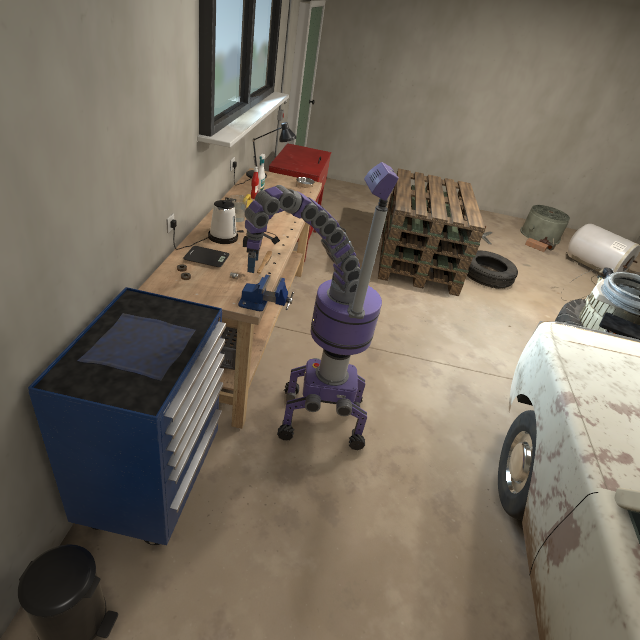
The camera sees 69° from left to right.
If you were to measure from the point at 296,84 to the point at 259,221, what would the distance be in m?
3.733

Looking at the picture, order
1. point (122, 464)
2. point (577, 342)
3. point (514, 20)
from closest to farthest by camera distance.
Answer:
point (122, 464) → point (577, 342) → point (514, 20)

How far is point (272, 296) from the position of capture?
230.4cm

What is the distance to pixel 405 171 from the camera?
16.388ft

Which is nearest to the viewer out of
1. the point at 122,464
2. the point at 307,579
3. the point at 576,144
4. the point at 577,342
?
the point at 122,464

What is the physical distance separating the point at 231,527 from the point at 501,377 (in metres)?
2.313

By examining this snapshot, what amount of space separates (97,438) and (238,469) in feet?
3.397

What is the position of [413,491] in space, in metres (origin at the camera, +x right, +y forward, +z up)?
(0.530, 2.633, -0.973)

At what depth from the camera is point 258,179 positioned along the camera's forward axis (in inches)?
131.07

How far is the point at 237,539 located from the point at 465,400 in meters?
1.847

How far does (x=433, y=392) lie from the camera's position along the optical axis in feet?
10.901

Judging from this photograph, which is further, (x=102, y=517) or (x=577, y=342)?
(x=577, y=342)

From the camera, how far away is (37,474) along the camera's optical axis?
1.813m

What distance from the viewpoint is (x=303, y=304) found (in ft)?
12.983

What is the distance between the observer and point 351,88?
5882 millimetres

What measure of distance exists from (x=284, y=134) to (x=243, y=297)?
176.0 cm

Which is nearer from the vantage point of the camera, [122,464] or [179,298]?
[122,464]

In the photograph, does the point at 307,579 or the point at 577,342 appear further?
the point at 577,342

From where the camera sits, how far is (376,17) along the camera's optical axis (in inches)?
213.21

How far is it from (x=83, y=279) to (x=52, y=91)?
0.684 m

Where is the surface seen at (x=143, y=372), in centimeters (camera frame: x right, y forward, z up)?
(-65.8, 173.1, -19.6)

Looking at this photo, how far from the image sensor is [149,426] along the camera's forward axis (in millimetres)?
1598

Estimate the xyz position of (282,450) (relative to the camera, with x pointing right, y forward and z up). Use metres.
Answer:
(-0.220, 2.720, -0.765)
